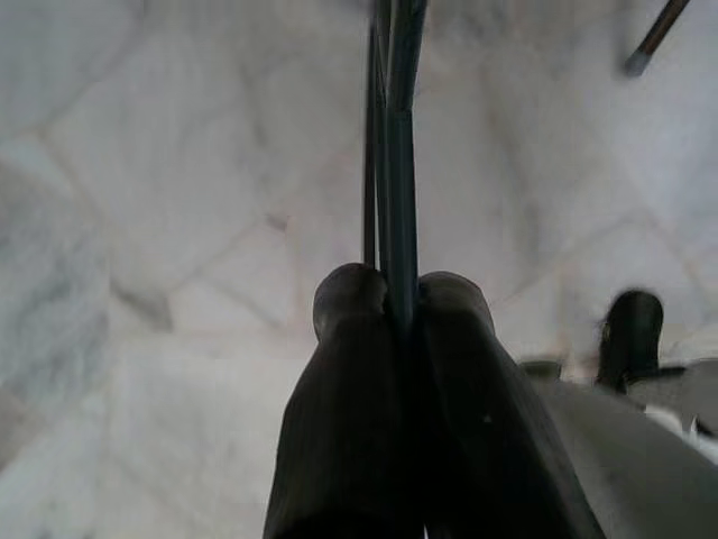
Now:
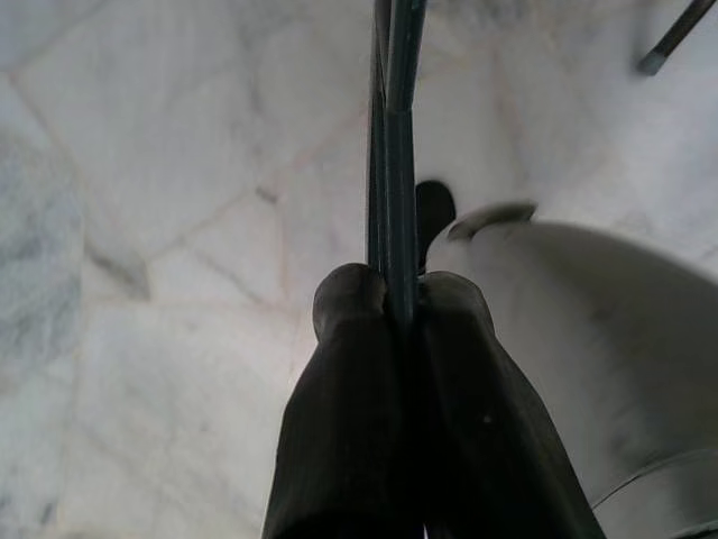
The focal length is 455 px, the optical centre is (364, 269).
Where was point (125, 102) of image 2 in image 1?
[140, 147]
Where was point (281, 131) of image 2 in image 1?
[285, 161]
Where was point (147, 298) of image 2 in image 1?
[170, 329]
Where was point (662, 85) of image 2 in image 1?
[650, 84]
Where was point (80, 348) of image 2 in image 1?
[109, 382]
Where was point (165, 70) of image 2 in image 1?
[175, 114]
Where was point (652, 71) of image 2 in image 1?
[638, 70]
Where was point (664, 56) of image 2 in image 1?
[648, 55]
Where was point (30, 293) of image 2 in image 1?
[62, 332]
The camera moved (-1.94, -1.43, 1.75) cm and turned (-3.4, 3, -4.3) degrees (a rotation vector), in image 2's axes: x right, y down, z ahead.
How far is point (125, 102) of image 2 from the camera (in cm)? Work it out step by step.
In image 1: (140, 147)
Lens distortion: small
With the camera's turn undone = (140, 147) rotated by (3.4, -3, 4.3) degrees = (116, 95)
Parallax in x = 116 − 125 = -9 px, too small to triangulate
Depth ≈ 60.1 cm
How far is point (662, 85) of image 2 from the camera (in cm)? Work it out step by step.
In image 1: (650, 84)
Lens distortion: small
With the camera's turn undone = (650, 84) rotated by (3.4, -3, 4.3) degrees = (638, 79)
Parallax in x = 638 − 662 = -24 px
Pixels from centre = 638 − 364 = 274 px
Depth = (focal length × move right − pixels from centre × move ahead) ÷ parallax = (455 × (-1.94) − 274 × 1.75) ÷ (-24) = (-882.7 − 479.5) ÷ (-24) = -1362.2 ÷ (-24) = 56.8 cm
